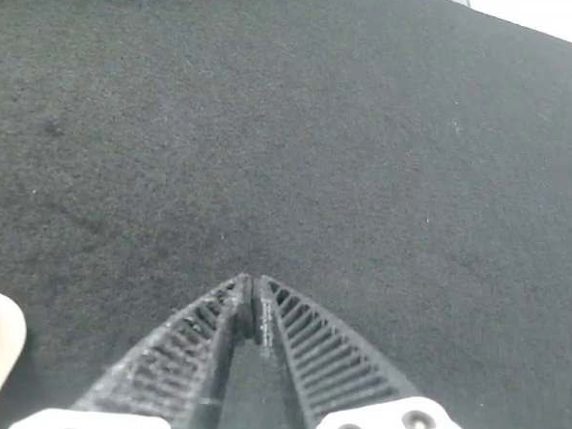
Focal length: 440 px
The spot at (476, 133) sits 26.0 centimeters from the camera.
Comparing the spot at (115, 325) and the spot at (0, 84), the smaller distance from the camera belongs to the spot at (115, 325).
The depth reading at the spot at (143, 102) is 22.0 centimeters.
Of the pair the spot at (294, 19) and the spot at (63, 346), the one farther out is the spot at (294, 19).
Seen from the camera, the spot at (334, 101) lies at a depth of 24.8 centimeters.
